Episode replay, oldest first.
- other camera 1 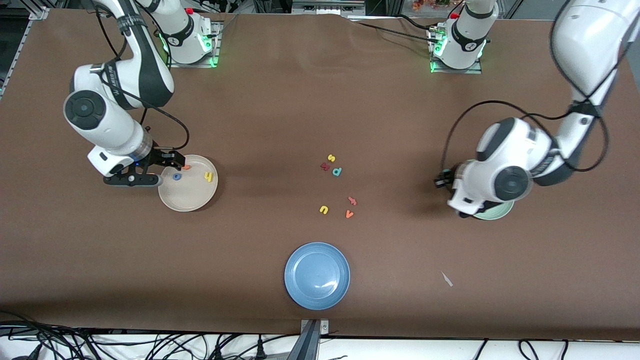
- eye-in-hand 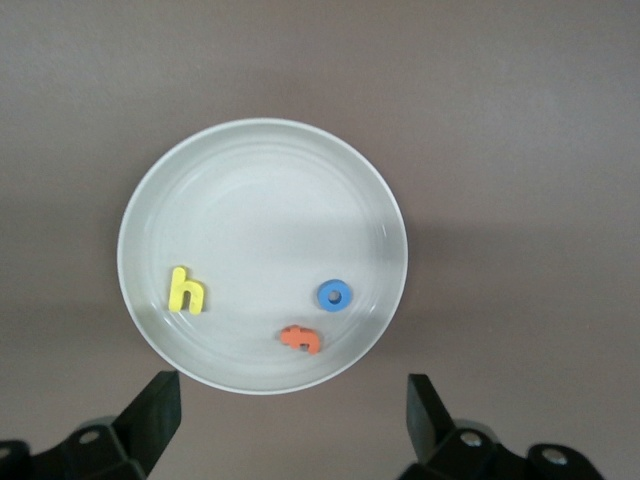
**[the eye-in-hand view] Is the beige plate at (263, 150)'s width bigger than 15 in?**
no

